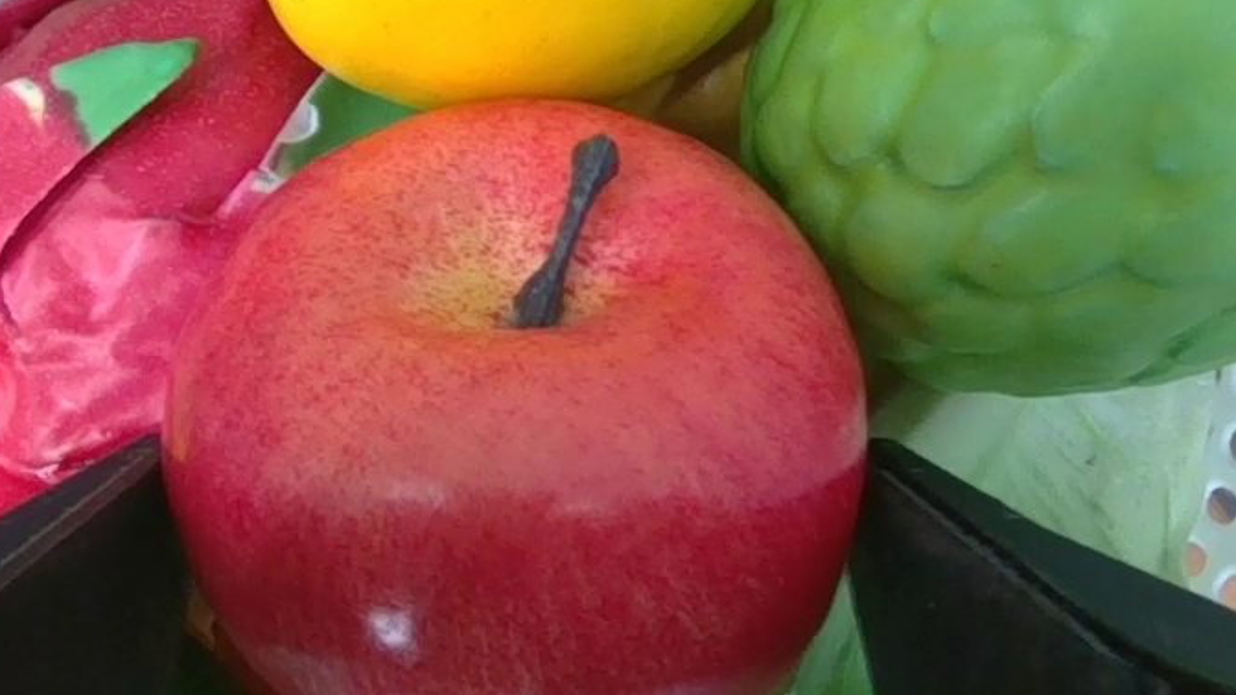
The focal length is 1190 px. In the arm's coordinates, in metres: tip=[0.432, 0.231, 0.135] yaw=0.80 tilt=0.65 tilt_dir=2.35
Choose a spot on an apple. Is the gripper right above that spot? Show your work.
Apple: pixel (518, 439)
Going straight down, the gripper lands at: (514, 459)
Error right in the image ≈ 0.000 m
Error up in the image ≈ 0.017 m
Image right, in the arm's axes = (cos(yaw), sin(yaw)) = (cos(0.80), sin(0.80)) = (0.697, 0.717)
Image up, in the arm's axes = (-sin(yaw), cos(yaw)) = (-0.717, 0.697)
Move = error right × image right + error up × image up = 0.000 × (0.697, 0.717) + 0.017 × (-0.717, 0.697) = (-0.012, 0.012) m
Target = tip + move = (0.432, 0.231) + (-0.012, 0.012) = (0.420, 0.243) m
Length of the move = √((-0.012)² + 0.012²) = 0.017 m
Lined up (within 0.02 m)? 0.017 < 0.02, so yes
